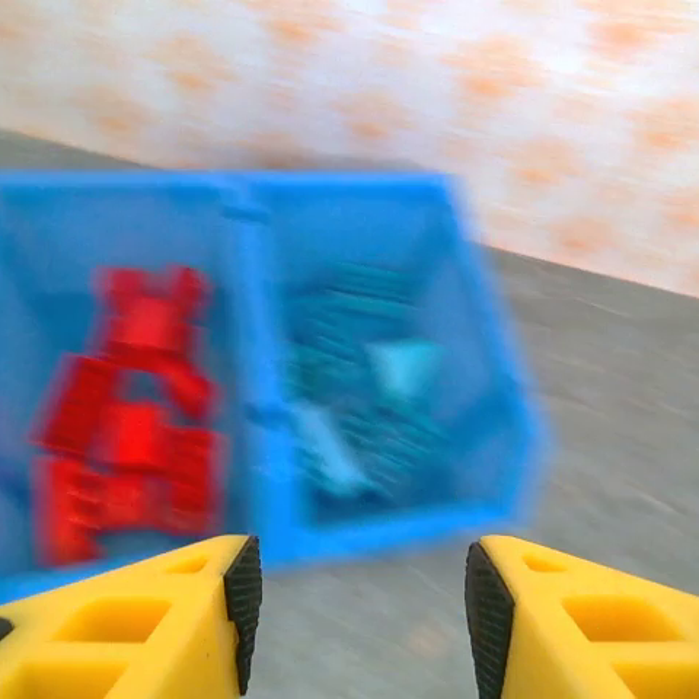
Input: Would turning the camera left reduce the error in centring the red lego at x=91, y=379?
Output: yes
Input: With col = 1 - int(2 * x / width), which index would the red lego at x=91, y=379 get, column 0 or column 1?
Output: column 1
